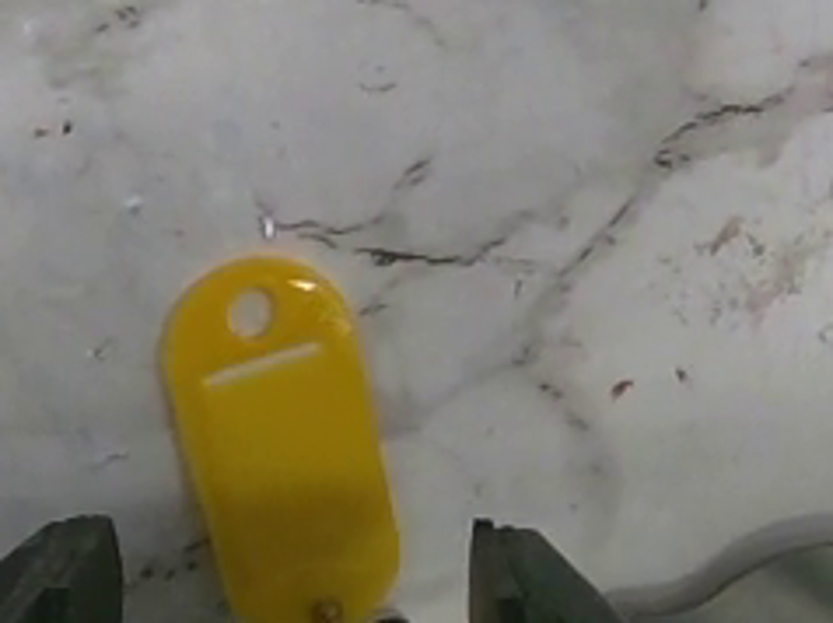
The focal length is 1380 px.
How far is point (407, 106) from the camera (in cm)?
15.2
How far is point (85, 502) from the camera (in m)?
0.155
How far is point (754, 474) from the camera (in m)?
0.189
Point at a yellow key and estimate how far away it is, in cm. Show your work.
Location: (267, 390)
Edges: (189, 474), (375, 427)
Span in pixels = √((375 - 189)² + (474 - 427)²) = 192 px
True span ≈ 2.2 cm
Depth = focal length · true span / span in pixels = 1380 · 2.2 / 192 = 15.8 cm
